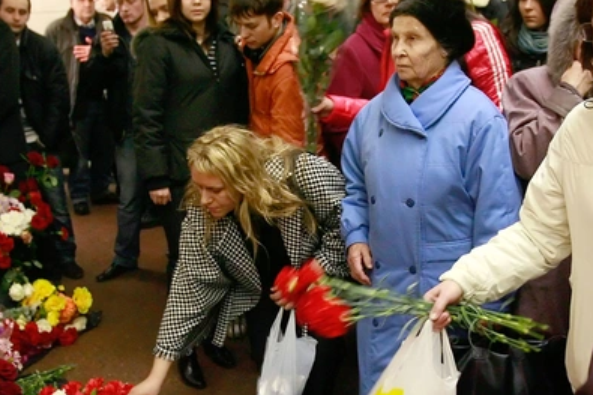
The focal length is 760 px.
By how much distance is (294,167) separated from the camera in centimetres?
271

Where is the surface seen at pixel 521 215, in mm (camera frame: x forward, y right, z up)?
(1874, 541, -46)

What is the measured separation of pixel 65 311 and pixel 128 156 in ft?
4.24

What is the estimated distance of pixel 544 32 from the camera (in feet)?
10.6

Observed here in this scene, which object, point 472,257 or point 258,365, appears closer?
point 472,257

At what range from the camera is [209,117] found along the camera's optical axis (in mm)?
3590

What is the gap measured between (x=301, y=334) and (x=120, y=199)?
2.17 metres

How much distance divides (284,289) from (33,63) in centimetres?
288

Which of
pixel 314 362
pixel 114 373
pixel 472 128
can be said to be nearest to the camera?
pixel 472 128

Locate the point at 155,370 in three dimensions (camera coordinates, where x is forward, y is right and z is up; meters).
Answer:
(2.39, -0.45, -0.56)

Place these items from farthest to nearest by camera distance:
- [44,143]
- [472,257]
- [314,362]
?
[44,143]
[314,362]
[472,257]

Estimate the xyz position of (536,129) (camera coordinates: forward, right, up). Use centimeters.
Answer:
(238, 72, 20)

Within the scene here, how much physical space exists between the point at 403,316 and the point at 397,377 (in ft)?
1.47

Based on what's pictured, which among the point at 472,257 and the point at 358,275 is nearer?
the point at 472,257

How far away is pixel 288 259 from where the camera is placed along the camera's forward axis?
2.78 meters

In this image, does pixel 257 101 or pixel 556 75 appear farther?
pixel 257 101

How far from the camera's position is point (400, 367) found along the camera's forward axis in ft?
6.55

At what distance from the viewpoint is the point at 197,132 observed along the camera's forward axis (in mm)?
3577

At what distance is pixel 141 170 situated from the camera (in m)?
3.59

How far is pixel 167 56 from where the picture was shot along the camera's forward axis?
139 inches

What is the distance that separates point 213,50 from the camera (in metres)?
3.62

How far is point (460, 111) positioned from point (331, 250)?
70 centimetres

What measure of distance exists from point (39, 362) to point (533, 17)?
2.63 metres
